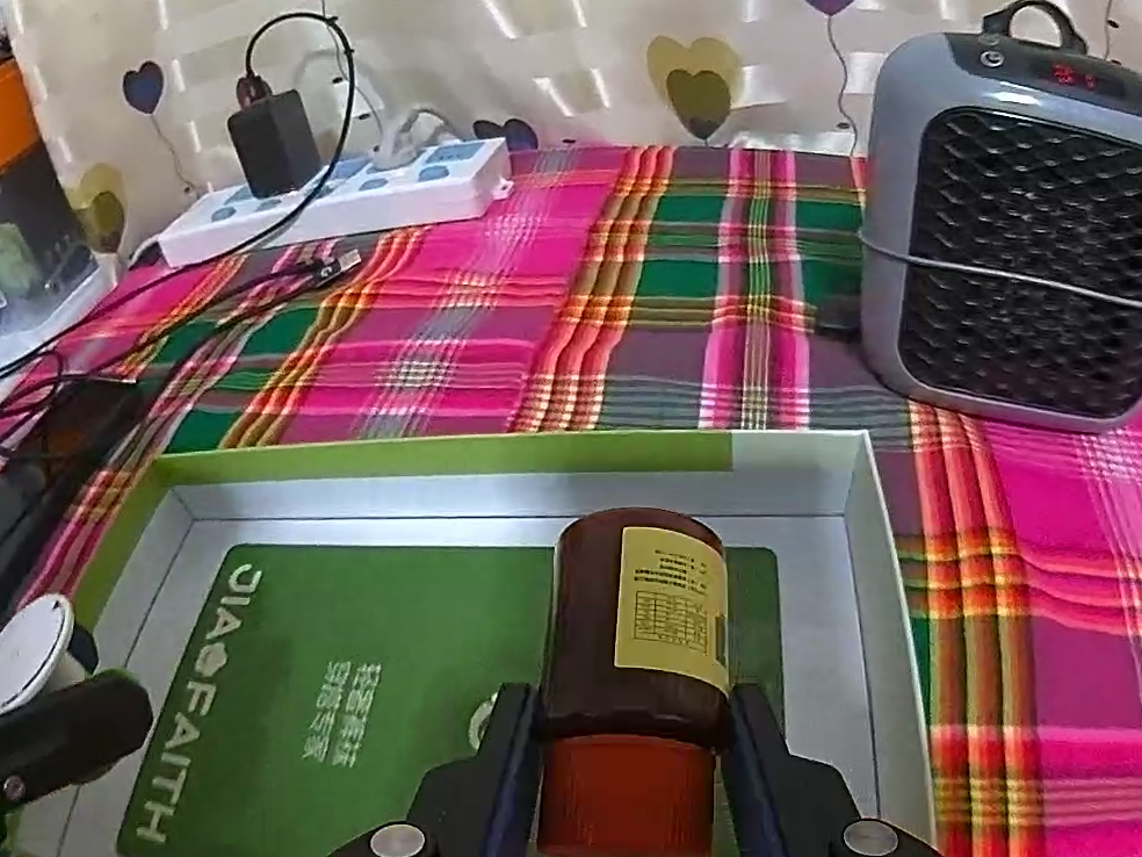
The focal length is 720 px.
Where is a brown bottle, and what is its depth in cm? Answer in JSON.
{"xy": [631, 697], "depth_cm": 10.2}
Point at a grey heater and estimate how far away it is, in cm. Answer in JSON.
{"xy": [1045, 182], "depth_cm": 16.3}
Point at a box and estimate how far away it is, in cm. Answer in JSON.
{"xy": [277, 581], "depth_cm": 21.6}
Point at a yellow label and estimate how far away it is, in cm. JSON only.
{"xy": [671, 591], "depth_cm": 11.2}
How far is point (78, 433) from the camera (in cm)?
28.0
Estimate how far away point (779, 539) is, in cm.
20.8
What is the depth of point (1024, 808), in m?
0.148
